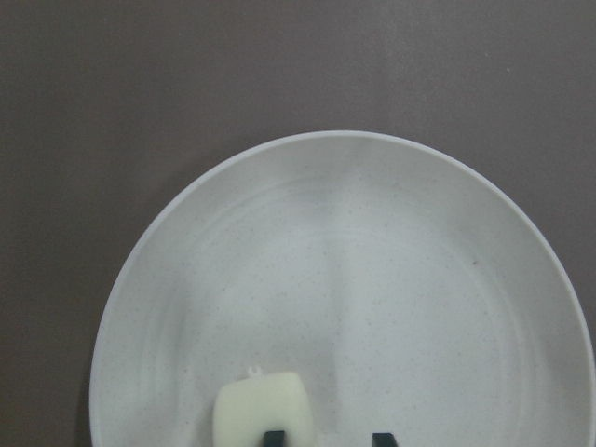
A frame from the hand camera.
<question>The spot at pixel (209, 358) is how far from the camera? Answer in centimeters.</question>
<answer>Somewhere near 18.5 cm.</answer>
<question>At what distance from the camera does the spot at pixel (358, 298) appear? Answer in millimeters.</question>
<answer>The depth is 198 mm.</answer>
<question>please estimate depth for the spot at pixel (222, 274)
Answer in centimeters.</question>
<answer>Its depth is about 19.1 cm.</answer>
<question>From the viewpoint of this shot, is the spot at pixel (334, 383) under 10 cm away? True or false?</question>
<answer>False</answer>
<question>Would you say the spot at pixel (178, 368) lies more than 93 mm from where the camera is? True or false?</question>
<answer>True</answer>
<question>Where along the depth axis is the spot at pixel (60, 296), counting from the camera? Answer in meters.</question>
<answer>It's about 0.187 m away.</answer>
